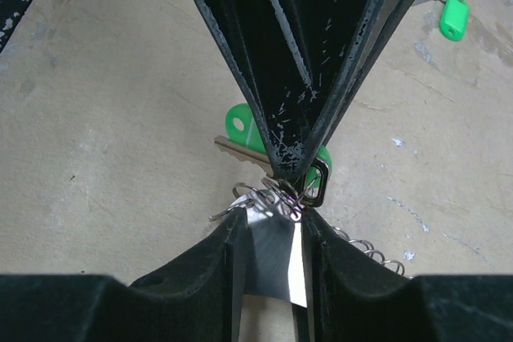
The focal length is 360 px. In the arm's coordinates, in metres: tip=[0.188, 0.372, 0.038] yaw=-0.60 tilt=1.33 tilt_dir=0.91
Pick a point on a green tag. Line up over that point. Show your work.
Green tag: at (457, 10)
Where the gripper would land: (262, 228)
Offset right in the picture: about 0.156 m
Offset up in the picture: about 0.192 m
Picture right, in the arm's axes = (cos(yaw), sin(yaw)) = (cos(-0.60), sin(-0.60)) = (0.825, -0.565)
Picture up, in the arm's axes = (-sin(yaw), cos(yaw)) = (0.565, 0.825)
Move = offset right * picture right + offset up * picture up = 0.156 * (0.825, -0.565) + 0.192 * (0.565, 0.825) = (0.237, 0.070) m
Target = tip + move = (0.188, 0.372) + (0.237, 0.070) = (0.425, 0.442) m
Distance to move = sqrt(0.237^2 + 0.070^2) = 0.247 m
Lined up already (within 0.02 m)? 0.247 >= 0.02, so no
